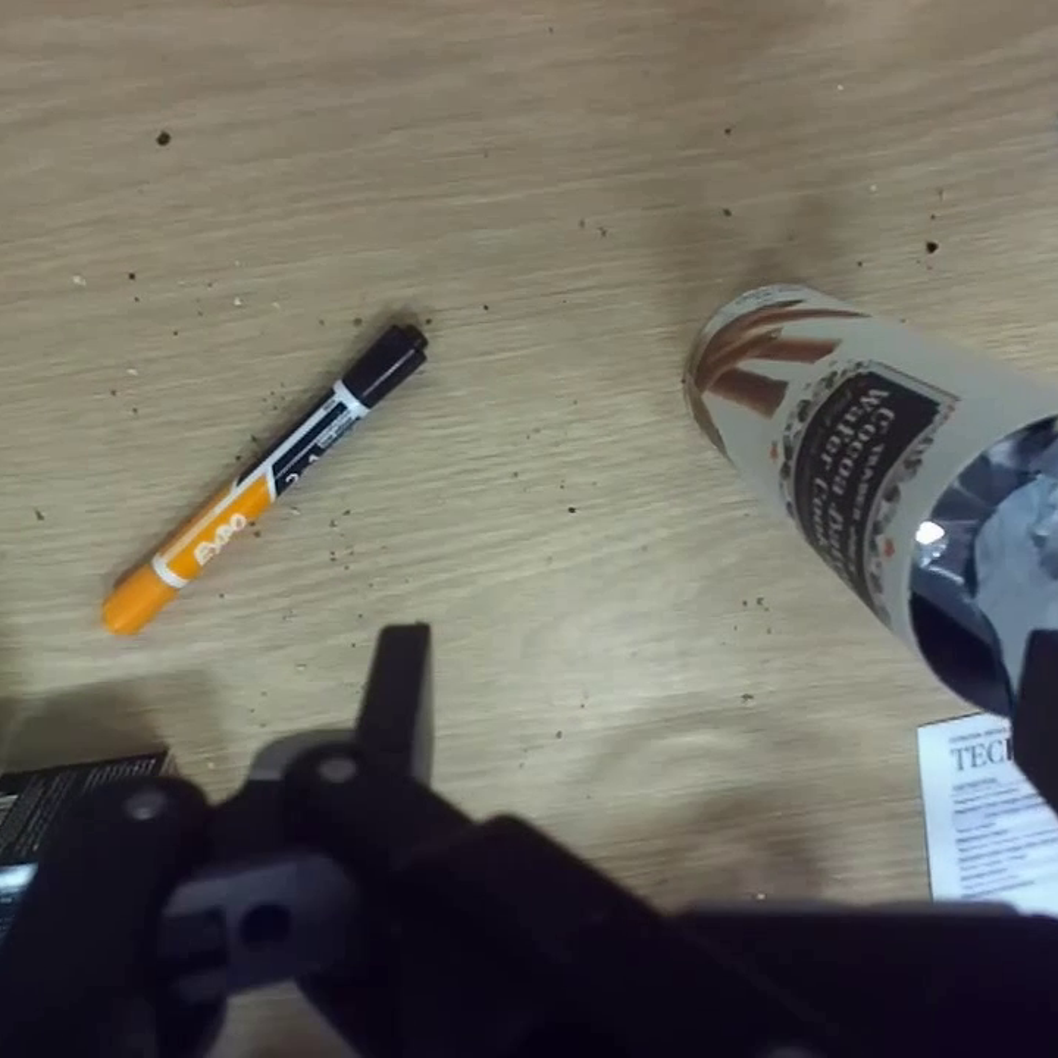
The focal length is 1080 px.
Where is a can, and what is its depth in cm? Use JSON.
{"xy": [848, 409], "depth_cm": 24.6}
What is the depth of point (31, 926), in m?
0.09
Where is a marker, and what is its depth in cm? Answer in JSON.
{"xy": [391, 357], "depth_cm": 36.5}
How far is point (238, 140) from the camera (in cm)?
35.3
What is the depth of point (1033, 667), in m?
0.16
